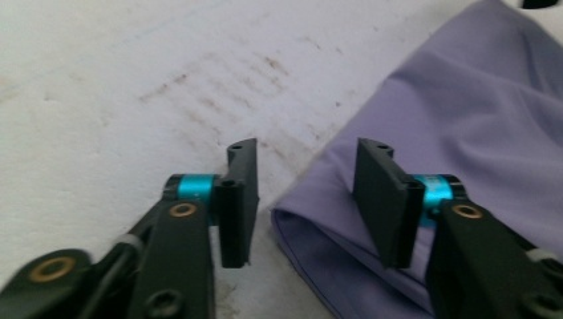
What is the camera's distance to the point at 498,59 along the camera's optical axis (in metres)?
0.193

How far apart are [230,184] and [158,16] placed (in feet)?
0.453

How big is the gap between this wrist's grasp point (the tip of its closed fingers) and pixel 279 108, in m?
0.045

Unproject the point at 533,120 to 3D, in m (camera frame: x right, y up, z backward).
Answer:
(0.146, 0.023, -0.166)

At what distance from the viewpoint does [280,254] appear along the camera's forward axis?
0.106 meters

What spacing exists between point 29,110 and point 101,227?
2.52 inches

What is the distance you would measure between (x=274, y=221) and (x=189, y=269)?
0.161 ft

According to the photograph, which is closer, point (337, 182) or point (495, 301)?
point (495, 301)

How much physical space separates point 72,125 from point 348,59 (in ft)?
0.479

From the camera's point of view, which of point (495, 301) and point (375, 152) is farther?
point (375, 152)

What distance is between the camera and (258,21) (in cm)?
17.7

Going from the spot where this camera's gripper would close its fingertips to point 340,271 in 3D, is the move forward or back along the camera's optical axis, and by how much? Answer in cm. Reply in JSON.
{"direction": "back", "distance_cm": 2.3}

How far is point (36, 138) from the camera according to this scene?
0.114m

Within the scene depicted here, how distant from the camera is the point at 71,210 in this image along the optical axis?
102 millimetres

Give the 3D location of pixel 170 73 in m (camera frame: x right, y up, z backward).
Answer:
(-0.055, 0.043, -0.143)

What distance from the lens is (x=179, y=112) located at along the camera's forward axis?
13.2cm

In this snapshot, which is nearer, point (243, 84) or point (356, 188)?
point (356, 188)

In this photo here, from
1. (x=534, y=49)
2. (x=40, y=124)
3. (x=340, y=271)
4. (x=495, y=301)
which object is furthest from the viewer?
(x=534, y=49)

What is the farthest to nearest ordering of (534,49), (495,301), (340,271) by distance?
(534,49) → (340,271) → (495,301)

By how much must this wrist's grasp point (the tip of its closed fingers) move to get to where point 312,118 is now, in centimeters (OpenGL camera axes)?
(0.6, 2.8, -3.0)

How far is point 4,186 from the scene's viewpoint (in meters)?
0.102

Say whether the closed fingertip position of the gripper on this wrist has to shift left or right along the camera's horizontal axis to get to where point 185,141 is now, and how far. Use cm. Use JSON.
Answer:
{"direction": "left", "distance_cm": 5.1}

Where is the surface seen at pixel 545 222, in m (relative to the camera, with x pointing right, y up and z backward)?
(0.107, -0.026, -0.116)

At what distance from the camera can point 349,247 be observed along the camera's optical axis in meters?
0.092

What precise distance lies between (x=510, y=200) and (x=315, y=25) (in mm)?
143

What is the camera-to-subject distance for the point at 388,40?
19.1 centimetres
